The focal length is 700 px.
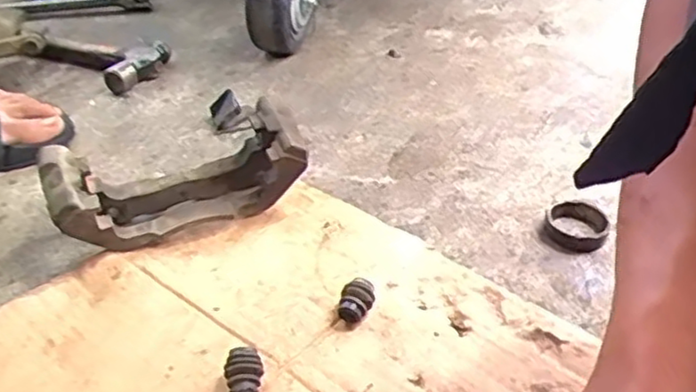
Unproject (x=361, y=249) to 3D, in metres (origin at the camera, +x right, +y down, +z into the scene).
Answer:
(0.011, 0.040, 0.537)

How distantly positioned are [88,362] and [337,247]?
19.3 cm

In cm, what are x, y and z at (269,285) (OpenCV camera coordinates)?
(-5.6, 6.4, 50.3)

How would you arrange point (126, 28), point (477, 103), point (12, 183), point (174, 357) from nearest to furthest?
point (174, 357)
point (12, 183)
point (477, 103)
point (126, 28)

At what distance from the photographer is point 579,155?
67.4cm

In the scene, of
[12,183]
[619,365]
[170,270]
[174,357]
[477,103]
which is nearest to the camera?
[619,365]

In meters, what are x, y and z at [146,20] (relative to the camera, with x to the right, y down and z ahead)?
(-0.257, -0.224, 0.899)

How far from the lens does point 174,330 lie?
46.7 centimetres

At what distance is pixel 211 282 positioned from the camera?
0.504 metres

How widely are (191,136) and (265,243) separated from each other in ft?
0.606

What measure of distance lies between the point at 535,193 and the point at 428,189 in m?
0.093

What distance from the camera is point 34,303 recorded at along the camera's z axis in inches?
19.00

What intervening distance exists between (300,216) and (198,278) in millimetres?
102

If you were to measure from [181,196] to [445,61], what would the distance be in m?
0.382

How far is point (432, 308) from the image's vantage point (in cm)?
48.8

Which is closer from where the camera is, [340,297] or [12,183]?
[340,297]

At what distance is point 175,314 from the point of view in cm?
47.8

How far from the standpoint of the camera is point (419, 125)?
0.702 m

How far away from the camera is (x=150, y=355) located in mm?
451

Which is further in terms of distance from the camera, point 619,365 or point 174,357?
point 174,357

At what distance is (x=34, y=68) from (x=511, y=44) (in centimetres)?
55.2

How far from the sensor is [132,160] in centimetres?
65.1

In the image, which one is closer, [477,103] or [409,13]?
[477,103]
